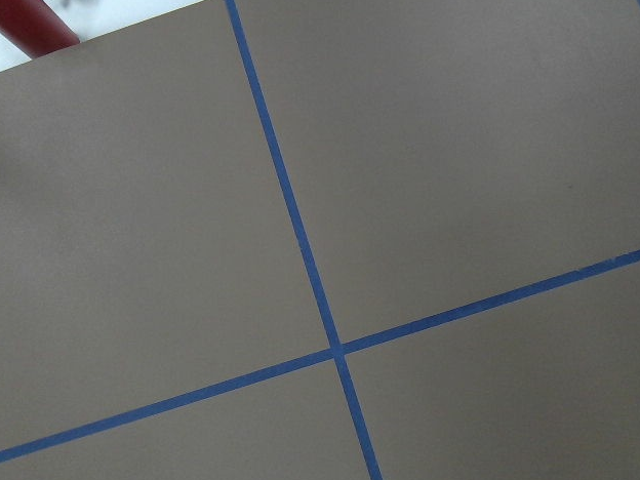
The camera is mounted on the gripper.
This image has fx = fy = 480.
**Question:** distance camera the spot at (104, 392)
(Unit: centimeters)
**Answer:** 45.5 cm

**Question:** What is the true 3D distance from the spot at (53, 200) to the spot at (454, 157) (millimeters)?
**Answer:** 411 mm

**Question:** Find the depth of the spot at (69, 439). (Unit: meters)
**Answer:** 0.450 m

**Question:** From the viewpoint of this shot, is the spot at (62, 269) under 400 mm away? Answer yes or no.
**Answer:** no

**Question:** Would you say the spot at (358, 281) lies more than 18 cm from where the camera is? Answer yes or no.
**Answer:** yes

